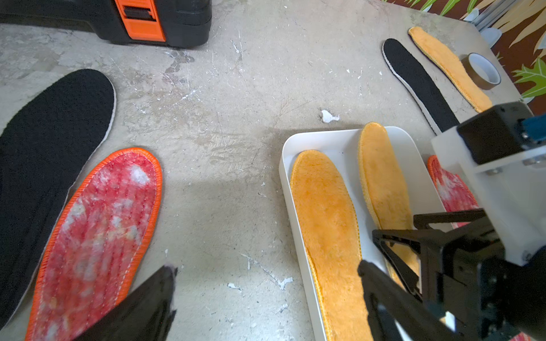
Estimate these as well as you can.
The arm's lateral step to align the jaws with the black insole at (x=55, y=131) is 0.212 metres left.
Looking through the wrist camera, the vertical separation between the gripper's forward line and the black insole at (x=55, y=131) is 0.032 metres up.
